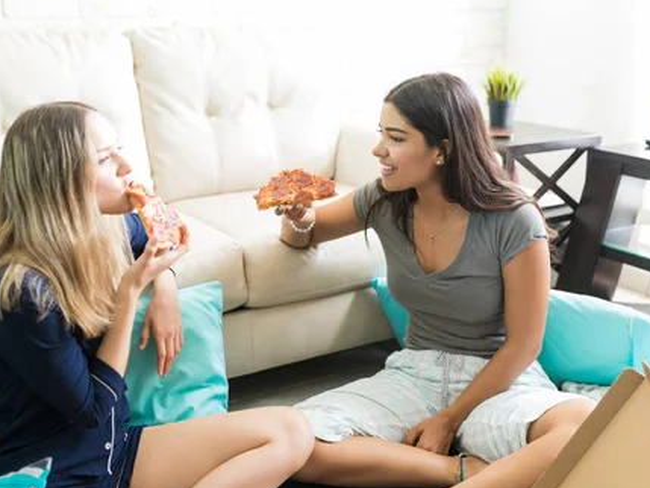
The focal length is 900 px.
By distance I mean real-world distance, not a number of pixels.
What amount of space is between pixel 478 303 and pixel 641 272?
165 cm

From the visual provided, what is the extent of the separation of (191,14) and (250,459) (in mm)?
1945

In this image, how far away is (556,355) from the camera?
2304 mm

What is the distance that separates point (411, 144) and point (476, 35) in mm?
2180

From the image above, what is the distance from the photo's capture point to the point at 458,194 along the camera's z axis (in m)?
1.97

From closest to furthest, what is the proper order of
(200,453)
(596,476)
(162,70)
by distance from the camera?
(596,476) < (200,453) < (162,70)

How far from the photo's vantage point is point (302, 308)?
247cm

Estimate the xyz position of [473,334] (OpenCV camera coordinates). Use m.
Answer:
(0.34, 0.20, 2.04)

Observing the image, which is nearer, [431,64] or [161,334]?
[161,334]

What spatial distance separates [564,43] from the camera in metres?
3.70

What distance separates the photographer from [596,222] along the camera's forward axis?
112 inches

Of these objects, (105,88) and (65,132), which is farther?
(105,88)

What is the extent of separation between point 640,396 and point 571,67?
8.24ft

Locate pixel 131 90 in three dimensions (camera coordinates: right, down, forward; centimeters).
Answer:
(-59, -47, 278)

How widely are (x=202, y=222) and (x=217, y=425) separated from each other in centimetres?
89

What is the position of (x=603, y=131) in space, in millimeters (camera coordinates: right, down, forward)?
(1102, -446, 3545)

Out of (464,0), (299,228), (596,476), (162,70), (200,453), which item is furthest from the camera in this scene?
(464,0)

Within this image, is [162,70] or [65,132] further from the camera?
[162,70]

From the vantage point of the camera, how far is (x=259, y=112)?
2.98 meters

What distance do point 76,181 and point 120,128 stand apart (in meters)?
1.14

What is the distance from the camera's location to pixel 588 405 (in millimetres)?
1877

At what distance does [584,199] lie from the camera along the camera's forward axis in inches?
114

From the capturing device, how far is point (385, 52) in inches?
147
